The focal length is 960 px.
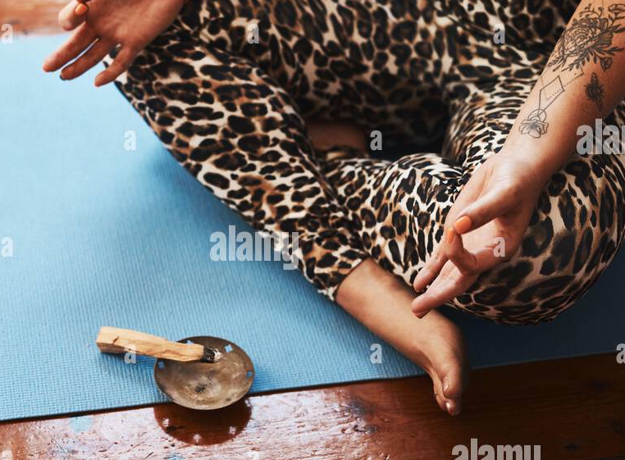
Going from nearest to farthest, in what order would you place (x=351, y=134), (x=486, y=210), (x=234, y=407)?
(x=486, y=210) < (x=234, y=407) < (x=351, y=134)

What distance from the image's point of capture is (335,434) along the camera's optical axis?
106cm

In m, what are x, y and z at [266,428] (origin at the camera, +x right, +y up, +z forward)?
(-0.05, -0.22, 1.06)

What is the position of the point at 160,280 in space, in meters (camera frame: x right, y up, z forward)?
(-0.19, -0.06, 1.20)

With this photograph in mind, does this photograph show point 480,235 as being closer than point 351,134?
Yes

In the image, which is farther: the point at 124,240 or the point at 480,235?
the point at 124,240

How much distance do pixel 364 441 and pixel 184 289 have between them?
302 millimetres

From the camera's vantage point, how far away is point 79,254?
4.00 ft

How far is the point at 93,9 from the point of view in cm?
109

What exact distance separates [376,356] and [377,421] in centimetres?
9

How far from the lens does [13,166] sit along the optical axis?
1.33 m

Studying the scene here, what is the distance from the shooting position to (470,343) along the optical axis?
1171 mm

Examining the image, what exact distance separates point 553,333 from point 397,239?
0.25m

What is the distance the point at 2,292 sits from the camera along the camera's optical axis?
3.79 feet

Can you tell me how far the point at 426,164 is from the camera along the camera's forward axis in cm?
110

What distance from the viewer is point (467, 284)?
94 centimetres

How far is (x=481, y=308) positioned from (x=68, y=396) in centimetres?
47

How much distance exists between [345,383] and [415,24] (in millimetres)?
472

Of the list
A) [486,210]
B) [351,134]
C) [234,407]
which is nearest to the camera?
[486,210]

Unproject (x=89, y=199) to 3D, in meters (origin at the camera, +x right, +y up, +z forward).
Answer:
(-0.31, 0.04, 1.30)

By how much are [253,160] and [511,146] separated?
0.33 metres

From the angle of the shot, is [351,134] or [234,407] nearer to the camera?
[234,407]

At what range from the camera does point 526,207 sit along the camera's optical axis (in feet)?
3.09
